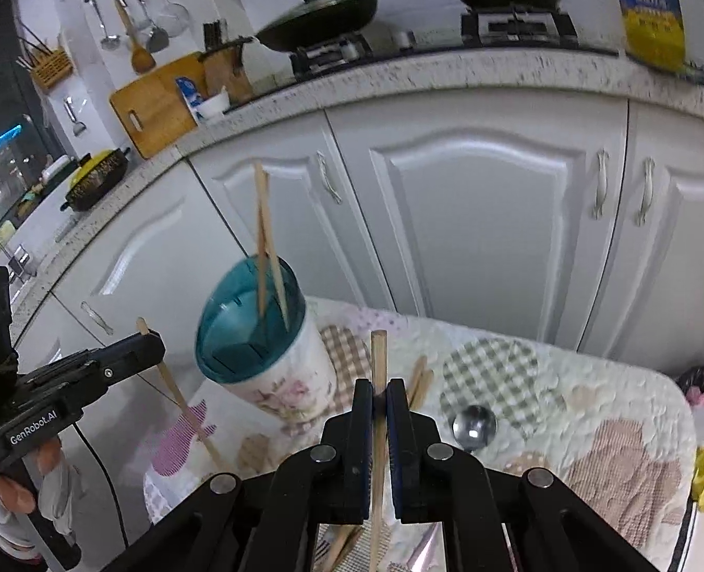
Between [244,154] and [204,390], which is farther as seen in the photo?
[244,154]

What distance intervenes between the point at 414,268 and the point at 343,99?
1.186ft

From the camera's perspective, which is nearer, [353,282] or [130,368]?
[130,368]

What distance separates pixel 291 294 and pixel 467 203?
328mm

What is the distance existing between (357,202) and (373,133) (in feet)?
0.499

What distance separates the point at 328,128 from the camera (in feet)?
1.598

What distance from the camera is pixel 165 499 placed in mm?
287

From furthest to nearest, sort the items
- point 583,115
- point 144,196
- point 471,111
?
point 144,196 > point 471,111 > point 583,115

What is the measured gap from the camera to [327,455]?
0.246 ft

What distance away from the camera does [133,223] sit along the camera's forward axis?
616mm

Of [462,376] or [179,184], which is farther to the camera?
[179,184]

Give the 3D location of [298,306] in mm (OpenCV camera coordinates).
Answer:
(-45, 17, 265)

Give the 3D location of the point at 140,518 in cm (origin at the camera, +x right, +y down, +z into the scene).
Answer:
(-65.7, 67.1, 61.3)

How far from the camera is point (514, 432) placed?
238 millimetres

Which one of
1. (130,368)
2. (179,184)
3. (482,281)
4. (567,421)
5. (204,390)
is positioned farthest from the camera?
(179,184)

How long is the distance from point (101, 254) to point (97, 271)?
1.55 inches

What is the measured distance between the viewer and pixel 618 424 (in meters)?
0.196

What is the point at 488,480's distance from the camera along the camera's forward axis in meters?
0.062

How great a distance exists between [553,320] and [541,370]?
1.174ft

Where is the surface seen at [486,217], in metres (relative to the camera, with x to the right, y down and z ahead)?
(0.212, -0.111, 0.472)

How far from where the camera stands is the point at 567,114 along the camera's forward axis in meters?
0.289

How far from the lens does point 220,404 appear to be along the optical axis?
37.3cm

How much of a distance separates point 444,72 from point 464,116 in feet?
0.243
